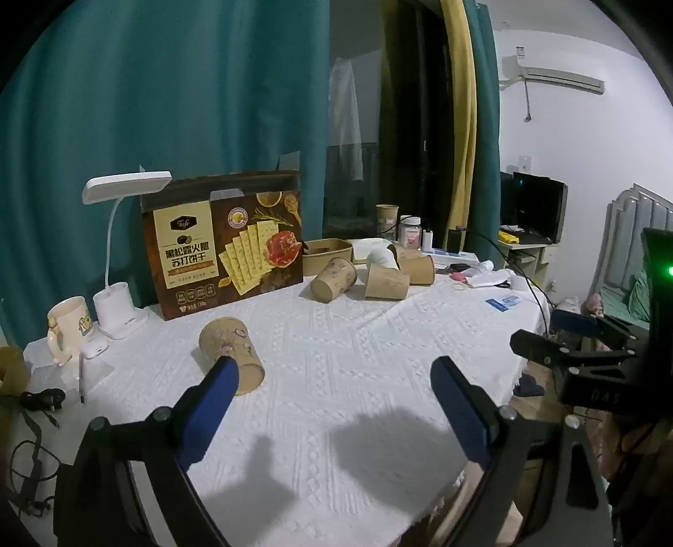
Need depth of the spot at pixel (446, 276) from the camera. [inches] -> about 24.9 in
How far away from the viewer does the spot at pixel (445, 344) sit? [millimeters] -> about 384 mm
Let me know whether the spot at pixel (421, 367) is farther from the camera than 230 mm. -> yes
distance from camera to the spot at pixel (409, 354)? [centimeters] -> about 36.4 cm
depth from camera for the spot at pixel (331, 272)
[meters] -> about 0.507 m
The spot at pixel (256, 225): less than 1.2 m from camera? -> yes
